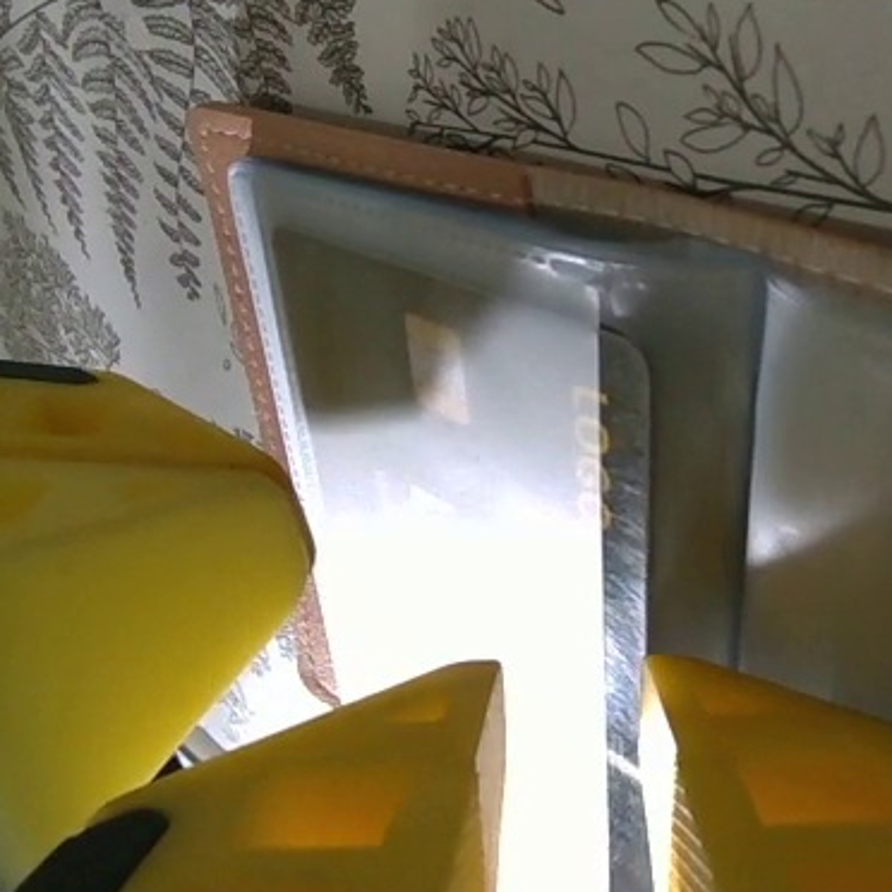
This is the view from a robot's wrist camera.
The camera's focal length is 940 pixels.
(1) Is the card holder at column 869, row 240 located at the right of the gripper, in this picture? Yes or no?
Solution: Yes.
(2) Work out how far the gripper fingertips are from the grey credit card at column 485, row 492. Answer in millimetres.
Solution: 28 mm.
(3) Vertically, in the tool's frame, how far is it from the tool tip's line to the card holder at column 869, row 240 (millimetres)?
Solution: 49 mm up.
